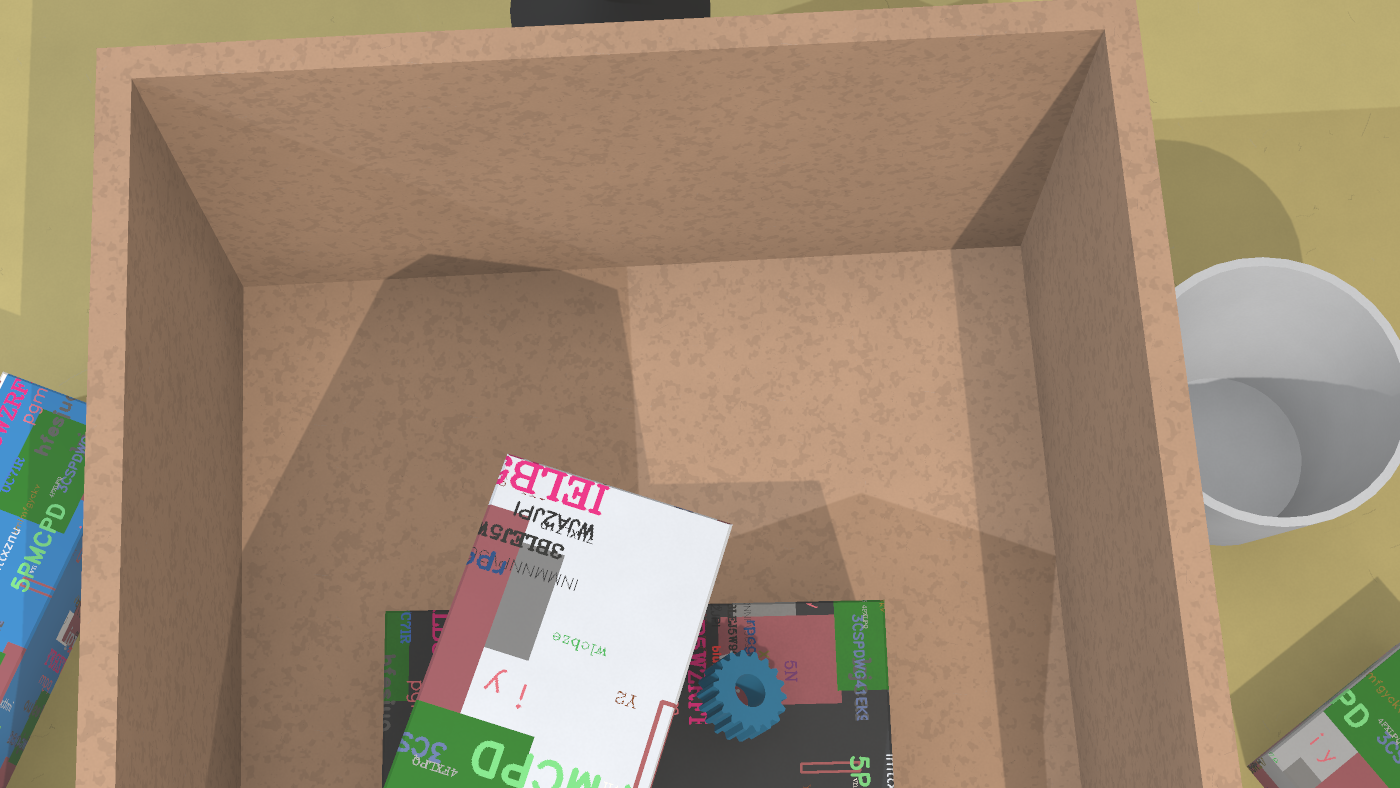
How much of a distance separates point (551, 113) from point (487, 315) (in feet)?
0.441

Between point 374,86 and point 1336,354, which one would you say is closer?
point 374,86

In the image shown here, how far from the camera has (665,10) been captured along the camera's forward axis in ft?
2.244

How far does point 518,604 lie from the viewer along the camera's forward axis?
60.9cm

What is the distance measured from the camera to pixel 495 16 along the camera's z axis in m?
0.823

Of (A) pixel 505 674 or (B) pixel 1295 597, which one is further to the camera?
(B) pixel 1295 597

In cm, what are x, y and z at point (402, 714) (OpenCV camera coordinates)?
(-9.1, 9.8, 67.3)

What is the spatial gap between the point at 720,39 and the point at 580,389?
18.1cm

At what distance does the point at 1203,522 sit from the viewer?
588 millimetres

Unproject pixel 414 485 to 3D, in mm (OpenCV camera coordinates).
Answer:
(-99, 32, 763)

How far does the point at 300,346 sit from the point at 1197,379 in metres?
0.318

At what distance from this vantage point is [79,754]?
567 mm

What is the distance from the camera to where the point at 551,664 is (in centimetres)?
60.3

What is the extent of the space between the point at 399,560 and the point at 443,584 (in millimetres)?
18

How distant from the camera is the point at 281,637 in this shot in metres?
0.746

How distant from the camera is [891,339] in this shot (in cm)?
78.0

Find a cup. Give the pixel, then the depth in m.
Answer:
(1286,395), 0.765 m

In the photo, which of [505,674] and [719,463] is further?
[719,463]
